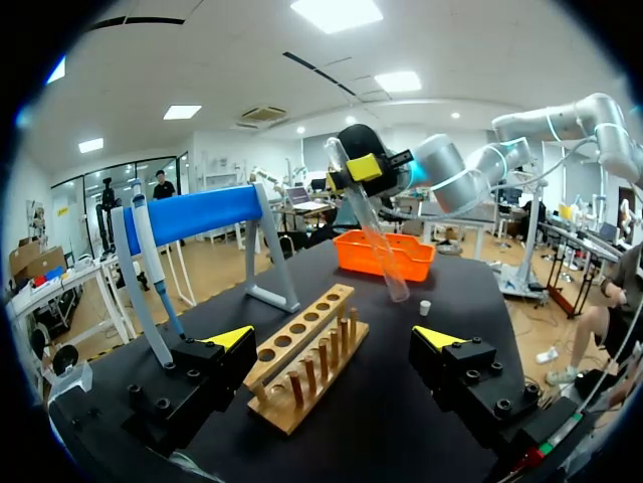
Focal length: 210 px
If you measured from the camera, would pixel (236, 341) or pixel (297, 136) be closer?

pixel (236, 341)

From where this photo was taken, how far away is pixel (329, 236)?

roughly 2.07 m

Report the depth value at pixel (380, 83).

roughly 2.37 m

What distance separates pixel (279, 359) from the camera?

roughly 0.21 m

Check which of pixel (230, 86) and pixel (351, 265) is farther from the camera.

pixel (230, 86)

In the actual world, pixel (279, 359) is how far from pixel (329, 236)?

roughly 1.88 m

